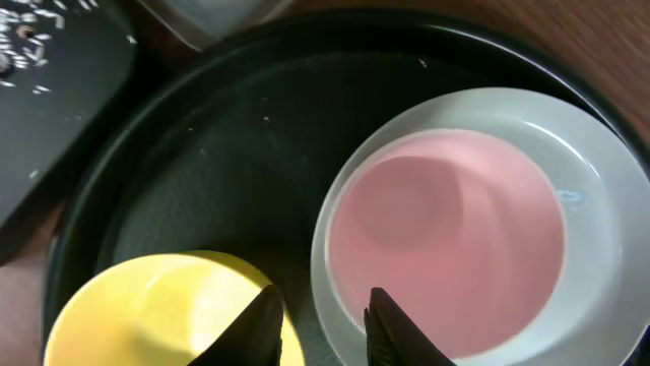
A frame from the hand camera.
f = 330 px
**Question:** For the fingertips, which is closer: the round tray at (210, 176) or the yellow bowl at (145, 316)?
**Answer:** The round tray

